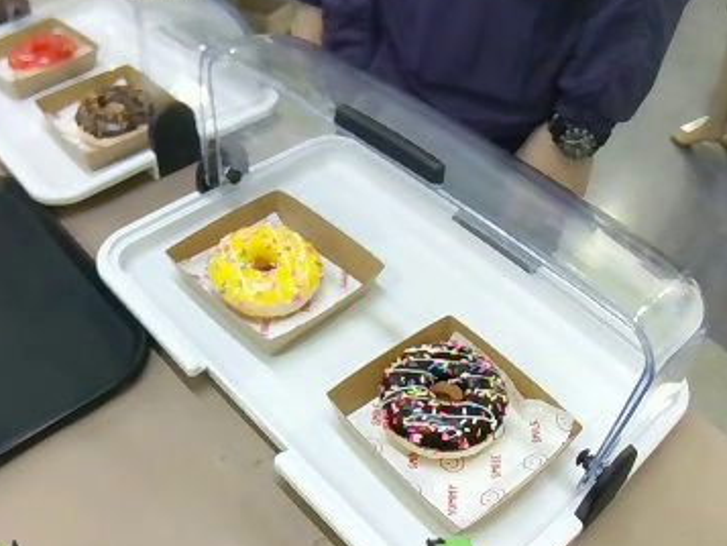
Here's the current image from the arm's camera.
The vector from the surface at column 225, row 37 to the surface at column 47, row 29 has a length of 44.9 centimetres.
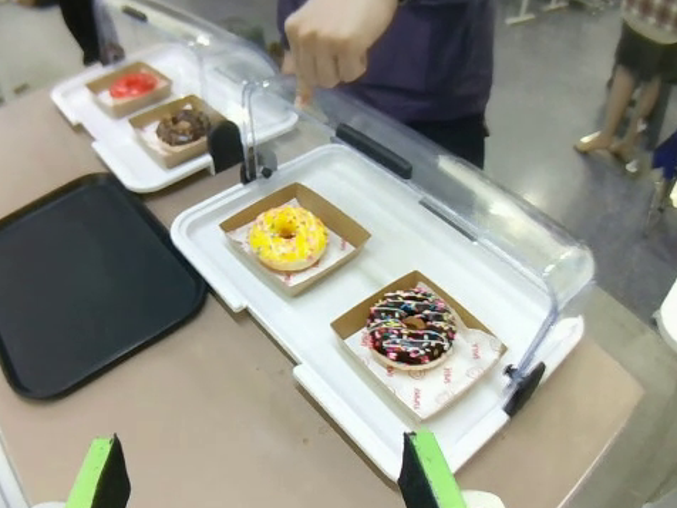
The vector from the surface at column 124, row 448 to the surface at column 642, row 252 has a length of 214.1 centimetres.
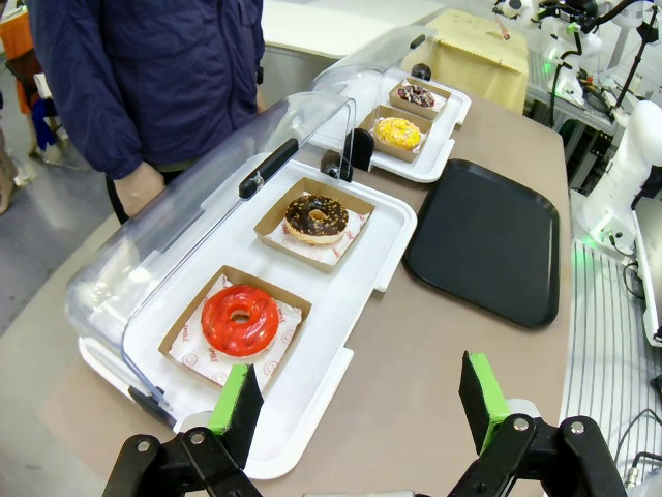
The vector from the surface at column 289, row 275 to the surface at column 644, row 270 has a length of 88.2 centimetres.
